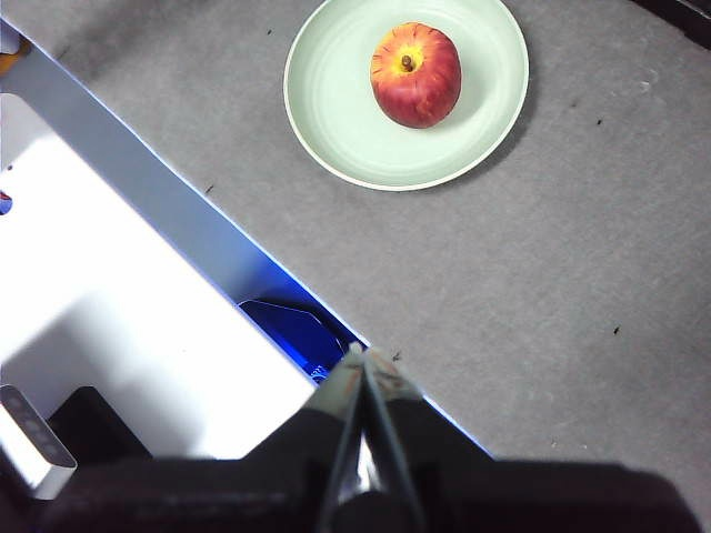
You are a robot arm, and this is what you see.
### Camera-to-white ledge @ (123, 322) range, in inches?
16.5 in.

### Camera-to-apple @ (417, 74) range, in inches?
14.3 in.

### Camera-to-spot at (293, 86) range, in inches?
17.4 in.

### Camera-to-plate @ (334, 100) range, in inches?
17.3 in.

